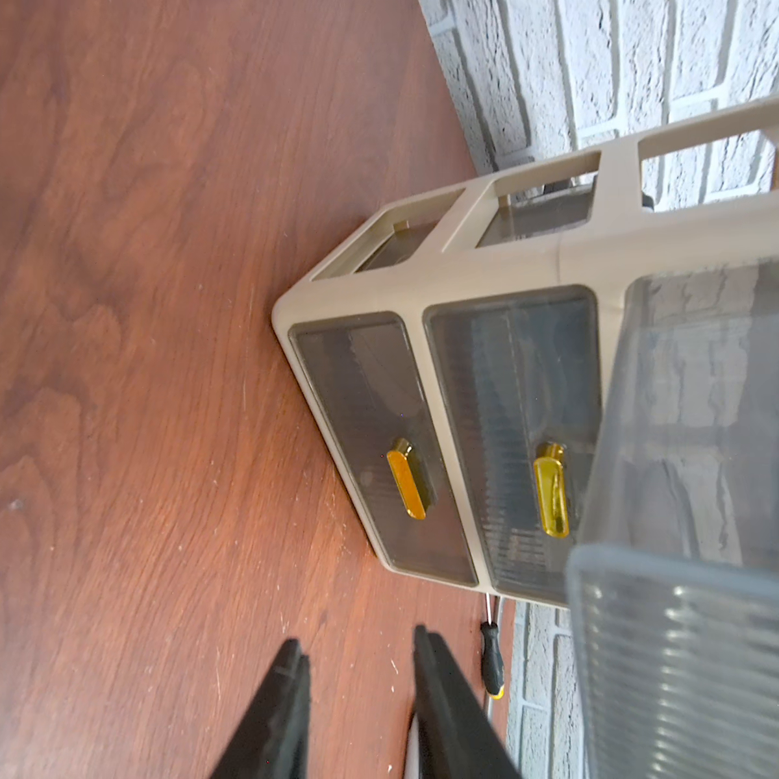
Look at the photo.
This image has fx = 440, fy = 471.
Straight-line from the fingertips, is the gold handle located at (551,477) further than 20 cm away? Nope
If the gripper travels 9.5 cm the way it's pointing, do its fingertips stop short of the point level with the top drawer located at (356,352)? Yep
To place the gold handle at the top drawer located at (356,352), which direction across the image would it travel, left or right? Left
